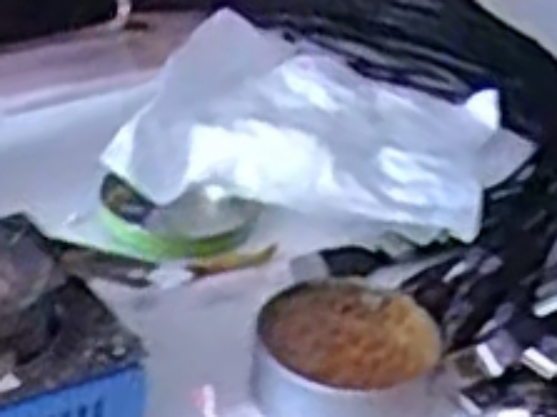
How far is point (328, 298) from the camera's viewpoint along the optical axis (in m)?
0.52

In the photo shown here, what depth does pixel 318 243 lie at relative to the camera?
583mm

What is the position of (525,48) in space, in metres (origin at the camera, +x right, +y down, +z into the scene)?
(0.116, -0.075, 0.693)

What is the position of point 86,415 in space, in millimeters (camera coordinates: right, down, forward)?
(-61, 66, 452)

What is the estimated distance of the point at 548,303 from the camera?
1.746 feet

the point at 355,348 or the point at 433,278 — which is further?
the point at 433,278

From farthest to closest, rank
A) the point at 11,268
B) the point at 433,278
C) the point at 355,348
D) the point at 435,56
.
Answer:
1. the point at 435,56
2. the point at 433,278
3. the point at 355,348
4. the point at 11,268

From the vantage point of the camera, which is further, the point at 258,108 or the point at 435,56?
the point at 435,56

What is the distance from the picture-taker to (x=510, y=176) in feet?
2.01

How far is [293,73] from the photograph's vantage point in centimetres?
66.3

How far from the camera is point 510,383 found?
507 millimetres

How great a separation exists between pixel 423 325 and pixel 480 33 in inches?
8.87

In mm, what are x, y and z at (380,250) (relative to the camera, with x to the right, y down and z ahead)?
(40, 17, 576)

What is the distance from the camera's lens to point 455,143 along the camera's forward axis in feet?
2.12

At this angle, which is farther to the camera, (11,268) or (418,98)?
(418,98)

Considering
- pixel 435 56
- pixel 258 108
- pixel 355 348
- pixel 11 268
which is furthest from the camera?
pixel 435 56

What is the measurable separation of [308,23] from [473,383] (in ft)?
0.90

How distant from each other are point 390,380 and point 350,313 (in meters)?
0.03

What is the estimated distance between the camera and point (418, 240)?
571 millimetres

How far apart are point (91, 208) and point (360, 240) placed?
114 mm

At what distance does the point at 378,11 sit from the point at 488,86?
0.07 meters

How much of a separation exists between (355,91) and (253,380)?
8.12 inches

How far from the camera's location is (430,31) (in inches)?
28.10
